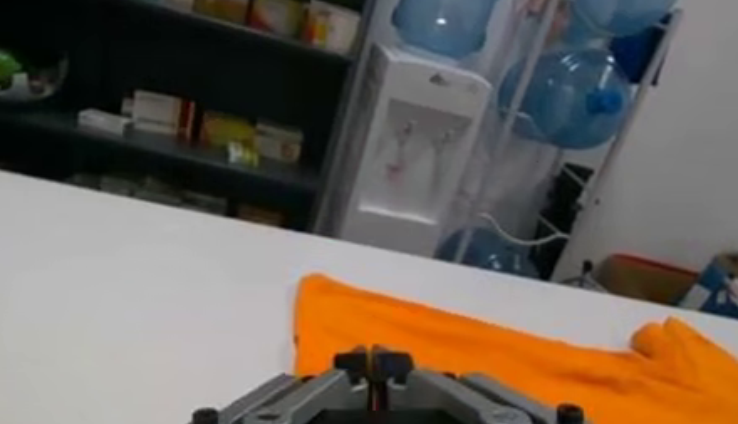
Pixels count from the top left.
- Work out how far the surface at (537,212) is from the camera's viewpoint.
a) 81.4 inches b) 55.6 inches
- a
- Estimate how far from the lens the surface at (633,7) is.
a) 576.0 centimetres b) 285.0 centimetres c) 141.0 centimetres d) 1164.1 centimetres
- c
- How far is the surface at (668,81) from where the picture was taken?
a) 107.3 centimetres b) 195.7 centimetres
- b
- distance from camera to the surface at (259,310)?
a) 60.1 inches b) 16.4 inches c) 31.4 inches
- b
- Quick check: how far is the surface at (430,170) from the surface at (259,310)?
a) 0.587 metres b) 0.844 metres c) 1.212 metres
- c
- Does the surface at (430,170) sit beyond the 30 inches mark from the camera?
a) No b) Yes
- b
